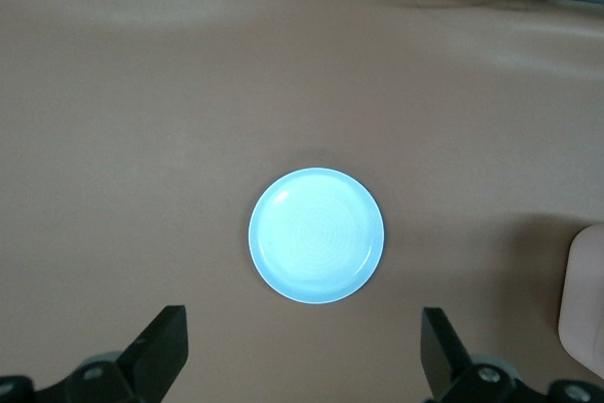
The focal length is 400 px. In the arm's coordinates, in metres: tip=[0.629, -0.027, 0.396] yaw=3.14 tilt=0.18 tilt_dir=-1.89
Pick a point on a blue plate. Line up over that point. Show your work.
Blue plate: at (315, 234)
Going straight down, the gripper lands at: (306, 248)
Error right in the image ≈ 0.013 m
Error up in the image ≈ 0.018 m
Image right, in the arm's axes = (cos(yaw), sin(yaw)) = (cos(3.14), sin(3.14)) = (-1.000, 0.002)
Image up, in the arm's axes = (-sin(yaw), cos(yaw)) = (-0.002, -1.000)
Move = error right · image right + error up · image up = 0.013 · (-1.000, 0.002) + 0.018 · (-0.002, -1.000) = (-0.013, -0.018) m
Goal = tip + move = (0.629, -0.027) + (-0.013, -0.018) = (0.616, -0.045) m
Distance to move = √((-0.013)² + (-0.018)²) = 0.022 m
Lined up to begin with (within 0.02 m)? 0.022 ≥ 0.02, so no
